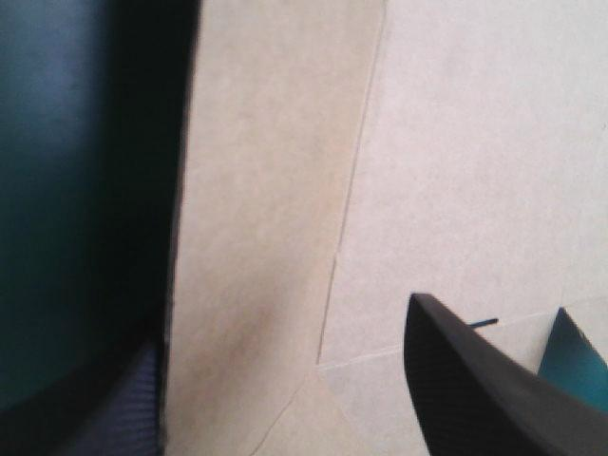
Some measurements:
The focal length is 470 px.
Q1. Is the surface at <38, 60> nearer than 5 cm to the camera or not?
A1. No.

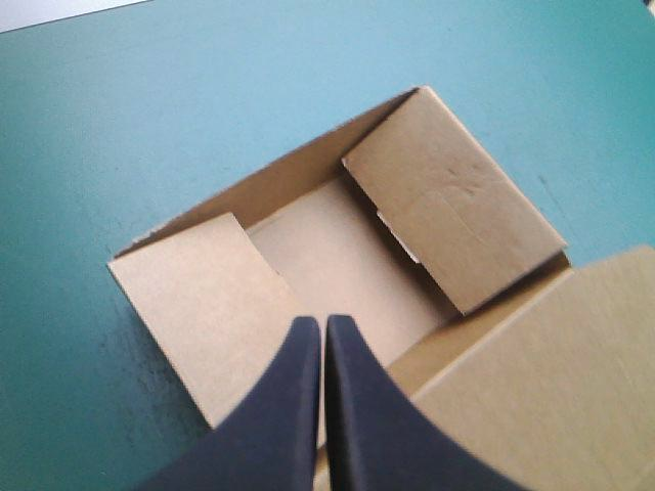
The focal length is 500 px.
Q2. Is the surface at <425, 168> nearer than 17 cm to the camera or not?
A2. No.

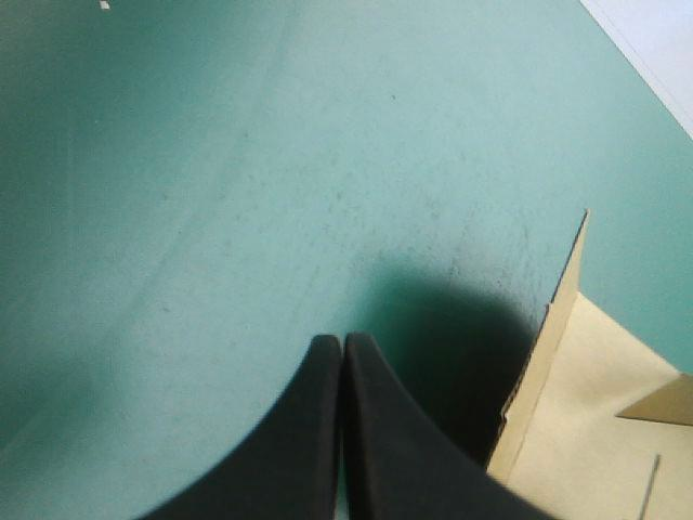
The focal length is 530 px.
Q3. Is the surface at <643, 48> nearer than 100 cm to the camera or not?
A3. Yes.

